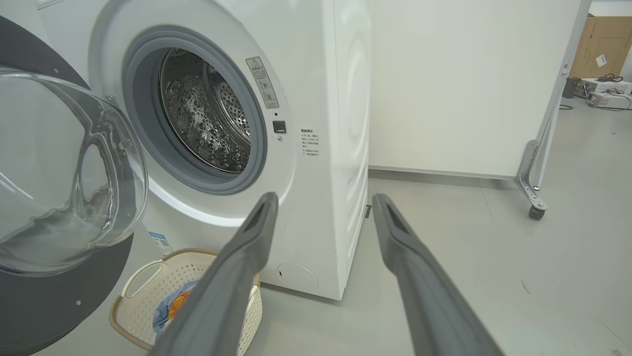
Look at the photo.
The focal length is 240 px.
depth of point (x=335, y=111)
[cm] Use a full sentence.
The z-distance from the camera to point (x=335, y=111) is 34.7cm.
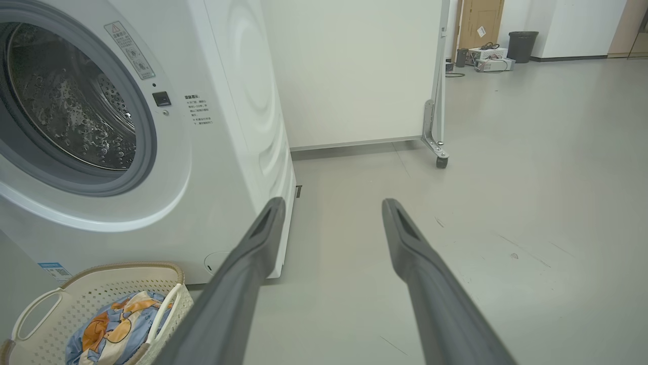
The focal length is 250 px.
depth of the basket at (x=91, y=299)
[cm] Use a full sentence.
The z-distance from the camera to the basket at (x=91, y=299) is 46.8cm.
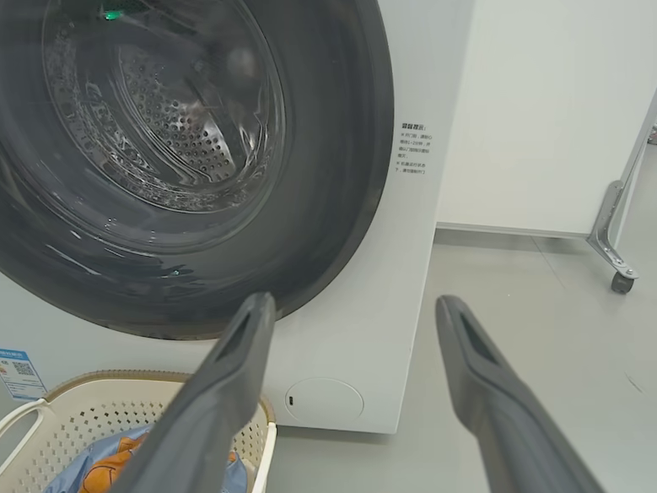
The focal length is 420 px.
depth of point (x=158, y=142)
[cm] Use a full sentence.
The z-distance from the camera to point (x=158, y=142) is 40.1cm.
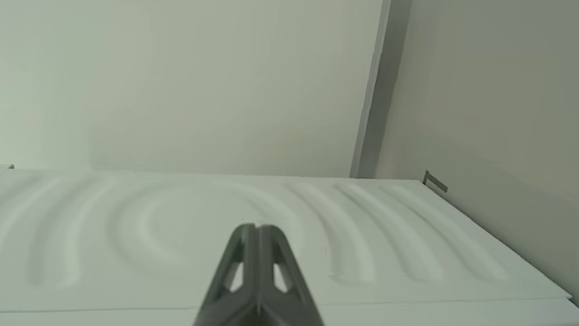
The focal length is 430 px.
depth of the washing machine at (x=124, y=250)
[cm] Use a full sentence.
The z-distance from the camera to the washing machine at (x=124, y=250) is 43.6cm.
